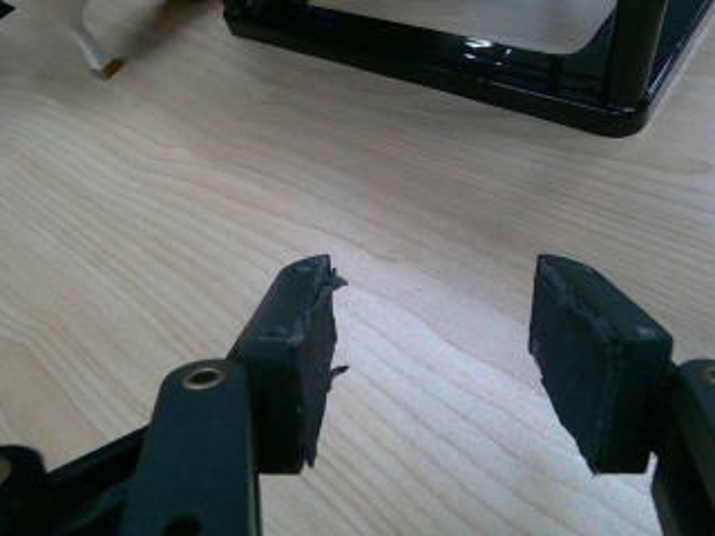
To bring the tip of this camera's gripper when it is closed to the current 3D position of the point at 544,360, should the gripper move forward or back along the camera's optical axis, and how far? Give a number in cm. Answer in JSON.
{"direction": "back", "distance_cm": 1.9}

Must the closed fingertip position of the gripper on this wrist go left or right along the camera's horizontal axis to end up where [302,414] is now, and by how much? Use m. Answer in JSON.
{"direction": "left", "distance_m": 0.026}

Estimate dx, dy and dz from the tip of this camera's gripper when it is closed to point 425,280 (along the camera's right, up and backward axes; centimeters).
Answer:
(0.9, 0.2, -7.6)

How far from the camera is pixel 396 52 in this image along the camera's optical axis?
252 mm

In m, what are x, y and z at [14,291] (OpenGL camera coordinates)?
(-0.168, -0.012, -0.251)

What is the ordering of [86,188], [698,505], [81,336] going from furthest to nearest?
[86,188]
[81,336]
[698,505]

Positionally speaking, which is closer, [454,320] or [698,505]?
[698,505]

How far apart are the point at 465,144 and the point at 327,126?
75 millimetres

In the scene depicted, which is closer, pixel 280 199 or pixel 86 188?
pixel 280 199

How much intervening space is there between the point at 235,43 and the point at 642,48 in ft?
0.81

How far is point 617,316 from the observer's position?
7.2 centimetres

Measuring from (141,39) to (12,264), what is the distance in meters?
0.19

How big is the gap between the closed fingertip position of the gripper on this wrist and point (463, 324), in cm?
6.7

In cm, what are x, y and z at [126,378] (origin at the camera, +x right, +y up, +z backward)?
(-9.3, -4.5, -20.4)

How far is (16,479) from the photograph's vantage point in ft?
0.18

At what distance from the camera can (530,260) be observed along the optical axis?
179 millimetres

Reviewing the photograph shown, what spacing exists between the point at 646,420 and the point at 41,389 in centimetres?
22.9

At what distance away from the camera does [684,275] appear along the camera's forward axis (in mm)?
159

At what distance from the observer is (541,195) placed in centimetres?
19.3

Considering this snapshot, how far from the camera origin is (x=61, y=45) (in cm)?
39.1

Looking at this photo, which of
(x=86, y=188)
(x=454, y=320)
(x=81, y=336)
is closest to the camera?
(x=454, y=320)

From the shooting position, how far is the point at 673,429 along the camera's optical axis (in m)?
0.06

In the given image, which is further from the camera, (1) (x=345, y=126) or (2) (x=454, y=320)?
(1) (x=345, y=126)

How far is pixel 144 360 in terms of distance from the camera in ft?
0.67

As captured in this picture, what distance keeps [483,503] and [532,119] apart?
163 millimetres

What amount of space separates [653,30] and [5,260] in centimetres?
31.7

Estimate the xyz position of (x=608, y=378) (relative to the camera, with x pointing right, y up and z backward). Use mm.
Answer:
(37, -16, -68)
